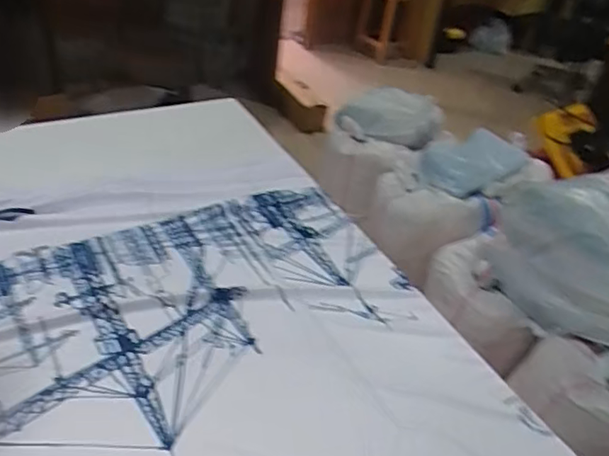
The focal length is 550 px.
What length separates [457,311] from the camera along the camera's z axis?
1.330m

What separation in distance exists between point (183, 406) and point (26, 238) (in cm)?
42.1

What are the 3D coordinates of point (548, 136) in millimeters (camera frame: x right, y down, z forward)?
(1095, -412, 2507)

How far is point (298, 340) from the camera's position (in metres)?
0.792

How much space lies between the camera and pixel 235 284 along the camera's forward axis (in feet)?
2.840

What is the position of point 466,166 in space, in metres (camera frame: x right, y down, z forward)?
(0.419, -0.159, 1.441)

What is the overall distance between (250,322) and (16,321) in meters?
0.327

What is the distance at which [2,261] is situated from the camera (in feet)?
2.817

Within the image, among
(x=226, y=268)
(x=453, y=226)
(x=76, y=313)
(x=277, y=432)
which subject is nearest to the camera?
(x=277, y=432)

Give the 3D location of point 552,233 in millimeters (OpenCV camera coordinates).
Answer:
(529, 11, 1189)

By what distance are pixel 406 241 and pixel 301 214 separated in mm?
514

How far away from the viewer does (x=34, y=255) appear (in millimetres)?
879

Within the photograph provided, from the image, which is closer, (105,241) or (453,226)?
(105,241)

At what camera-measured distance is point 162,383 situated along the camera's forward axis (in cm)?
72.3

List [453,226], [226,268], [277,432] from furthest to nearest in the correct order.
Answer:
[453,226] → [226,268] → [277,432]

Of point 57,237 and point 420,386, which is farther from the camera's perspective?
point 57,237

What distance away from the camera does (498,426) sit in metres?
0.718

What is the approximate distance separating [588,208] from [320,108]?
5.528ft

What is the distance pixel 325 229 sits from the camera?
3.304 feet

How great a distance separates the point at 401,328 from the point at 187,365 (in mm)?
322

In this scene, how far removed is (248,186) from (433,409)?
0.538 m

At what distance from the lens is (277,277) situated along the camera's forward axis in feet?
2.939

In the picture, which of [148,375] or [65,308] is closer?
[148,375]
